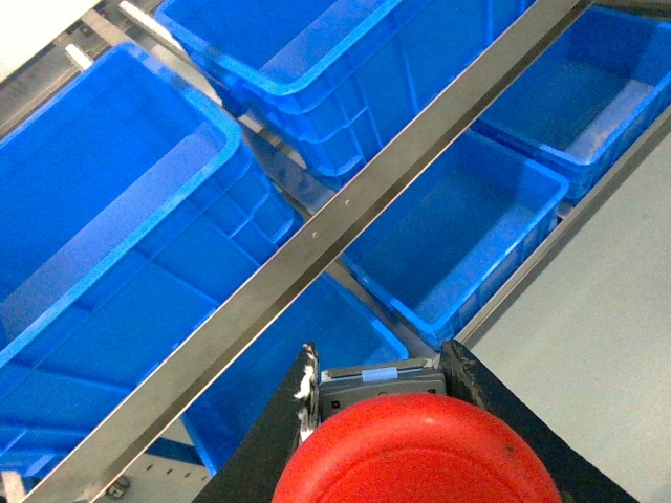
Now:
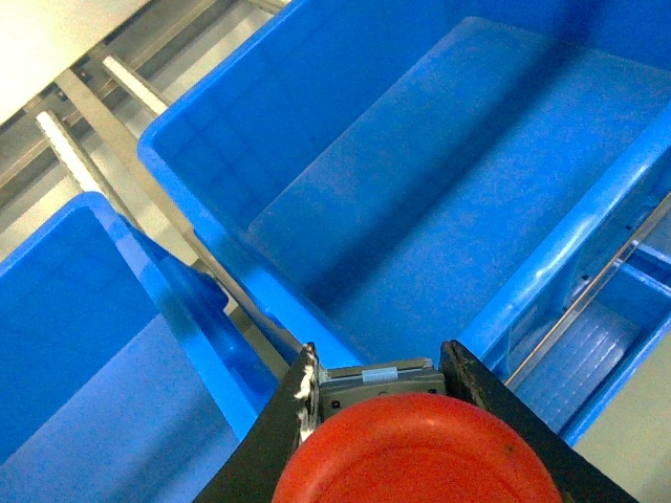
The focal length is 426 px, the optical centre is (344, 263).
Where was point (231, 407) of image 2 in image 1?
[211, 110]
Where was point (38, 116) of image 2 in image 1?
[66, 49]
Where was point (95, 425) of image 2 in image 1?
[123, 225]
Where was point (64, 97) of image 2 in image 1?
[87, 34]
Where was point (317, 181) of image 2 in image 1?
[281, 66]
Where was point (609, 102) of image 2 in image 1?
out of view
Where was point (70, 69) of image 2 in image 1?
[92, 10]
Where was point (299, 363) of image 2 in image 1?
on the gripper
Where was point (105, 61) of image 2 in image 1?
[120, 5]
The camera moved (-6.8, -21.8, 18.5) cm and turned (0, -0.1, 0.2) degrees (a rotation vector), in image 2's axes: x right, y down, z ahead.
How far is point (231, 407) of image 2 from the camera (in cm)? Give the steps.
Match in image 1: (211, 110)
Lens distortion: small
Corrected for the turn = (211, 110) rotated by (0, 0.1, -0.2) degrees = (211, 111)
Shift in y = 111 - 407 = -296 px
Pixels from centre = 111 - 263 = -152 px
Depth = (focal length * move down - pixels from centre * move ahead) / shift = (426 * (-21.8) - (-152) * 18.5) / (-296) = (-9286.8 - (-2812)) / (-296) = -6474.8 / (-296) = 21.9 cm
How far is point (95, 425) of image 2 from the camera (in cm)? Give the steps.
Match in image 1: (123, 225)
Lens distortion: small
Corrected for the turn = (123, 225) rotated by (0, 0.1, -0.2) degrees = (124, 226)
Shift in y = 226 - 425 = -199 px
Pixels from centre = 226 - 263 = -37 px
Depth = (focal length * move down - pixels from centre * move ahead) / shift = (426 * (-21.8) - (-37) * 18.5) / (-199) = (-9286.8 - (-684.5)) / (-199) = -8602.3 / (-199) = 43.2 cm
